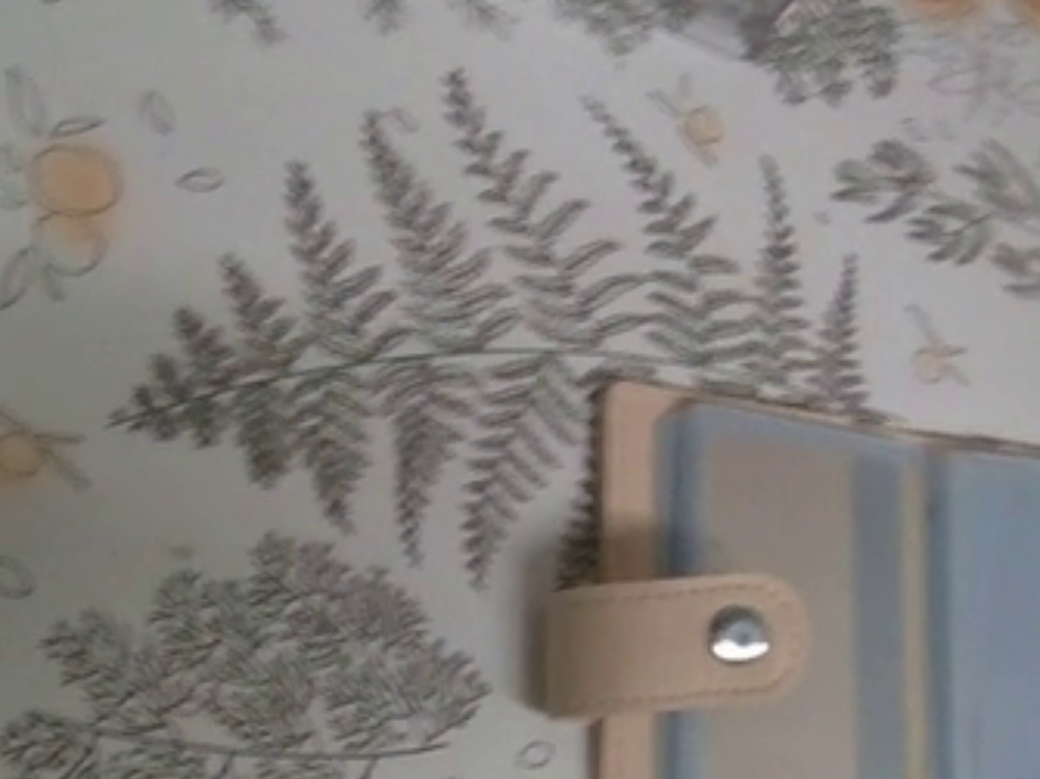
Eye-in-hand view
Q: gripper aperture needed for the snap strap? Give it in centimeters.
A: 2.1
Q: How long is the snap strap in actual size? Give it in centimeters.
A: 4.4
Q: Check which of the card holder and the snap strap is farther from the camera.
A: card holder
